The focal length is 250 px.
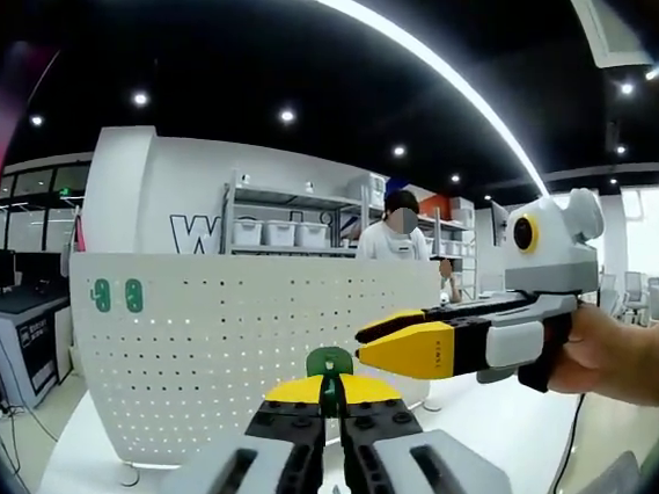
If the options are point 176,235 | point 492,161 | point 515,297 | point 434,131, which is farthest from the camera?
point 492,161

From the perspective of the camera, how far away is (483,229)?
16.260 ft

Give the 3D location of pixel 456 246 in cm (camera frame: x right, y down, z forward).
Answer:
(223.1, -3.4, 388.7)

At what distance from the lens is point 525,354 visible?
0.085 m

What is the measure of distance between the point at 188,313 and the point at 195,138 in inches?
115.39

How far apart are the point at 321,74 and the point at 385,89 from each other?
74.0cm

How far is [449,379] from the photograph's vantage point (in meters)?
0.616

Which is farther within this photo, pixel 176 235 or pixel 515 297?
pixel 176 235

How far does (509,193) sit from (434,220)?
9.792 feet

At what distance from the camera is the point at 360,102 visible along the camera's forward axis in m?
2.593

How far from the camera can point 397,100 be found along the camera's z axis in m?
2.493

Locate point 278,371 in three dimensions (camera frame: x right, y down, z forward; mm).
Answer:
(-79, 191, 337)

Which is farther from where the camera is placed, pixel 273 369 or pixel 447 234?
pixel 447 234

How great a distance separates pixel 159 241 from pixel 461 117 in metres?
3.975

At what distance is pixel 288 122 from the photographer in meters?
2.890

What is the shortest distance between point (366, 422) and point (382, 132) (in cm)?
362.0

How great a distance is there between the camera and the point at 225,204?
2589 mm

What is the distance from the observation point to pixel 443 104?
243.8 centimetres

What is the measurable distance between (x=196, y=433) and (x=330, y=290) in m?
0.331

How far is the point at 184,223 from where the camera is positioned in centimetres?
234.4

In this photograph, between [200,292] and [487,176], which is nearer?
[200,292]

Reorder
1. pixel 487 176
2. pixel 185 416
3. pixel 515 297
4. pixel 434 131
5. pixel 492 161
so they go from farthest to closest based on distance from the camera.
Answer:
pixel 487 176
pixel 492 161
pixel 434 131
pixel 185 416
pixel 515 297

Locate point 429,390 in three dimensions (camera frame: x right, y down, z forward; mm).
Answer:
(264, 371, 525)
